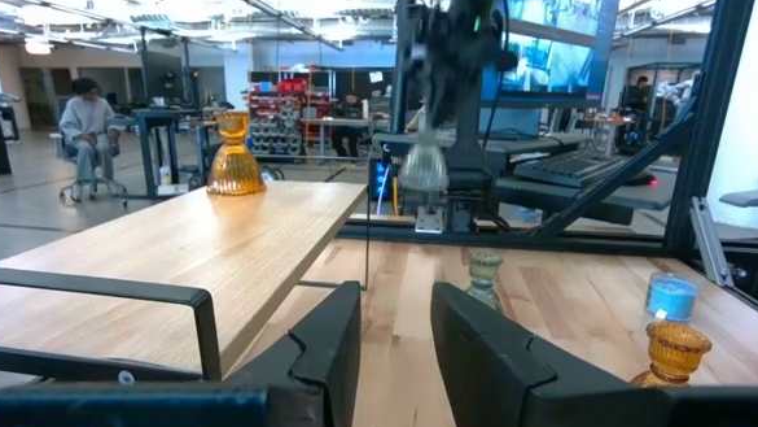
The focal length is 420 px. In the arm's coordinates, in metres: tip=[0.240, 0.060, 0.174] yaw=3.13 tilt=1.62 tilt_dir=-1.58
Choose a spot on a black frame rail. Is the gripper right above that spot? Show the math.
Black frame rail: at (61, 366)
Spot straight below the gripper: below the image
Gap right in the image ≈ -0.138 m
Gap up in the image ≈ 0.052 m
Image right, in the arm's axes = (cos(yaw), sin(yaw)) = (cos(3.13), sin(3.13)) = (-1.000, 0.012)
Image up, in the arm's axes = (-sin(yaw), cos(yaw)) = (-0.012, -1.000)
Move = gap right × image right + gap up × image up = -0.138 × (-1.000, 0.012) + 0.052 × (-0.012, -1.000) = (0.137, -0.054) m
New position = tip + move = (0.240, 0.060) + (0.137, -0.054) = (0.377, 0.006) m
Distance to move = √(0.137² + (-0.054)²) = 0.147 m
Lined up (within 0.02 m)? 0.147 ≥ 0.02, so no
